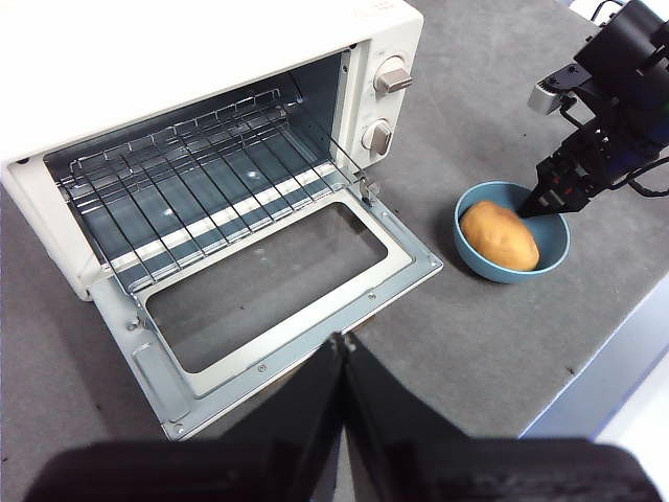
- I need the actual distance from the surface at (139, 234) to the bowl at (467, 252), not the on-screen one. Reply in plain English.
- A string stretched from the surface at (139, 234) to the bowl at (467, 252) would measure 331mm.
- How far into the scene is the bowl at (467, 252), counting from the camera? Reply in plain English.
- The z-distance from the camera to the bowl at (467, 252) is 493mm.
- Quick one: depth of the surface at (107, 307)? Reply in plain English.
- The estimated depth of the surface at (107, 307) from the camera is 409mm.
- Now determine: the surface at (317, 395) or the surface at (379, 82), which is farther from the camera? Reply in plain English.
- Between the surface at (317, 395) and the surface at (379, 82), the one lying at greater depth is the surface at (379, 82).
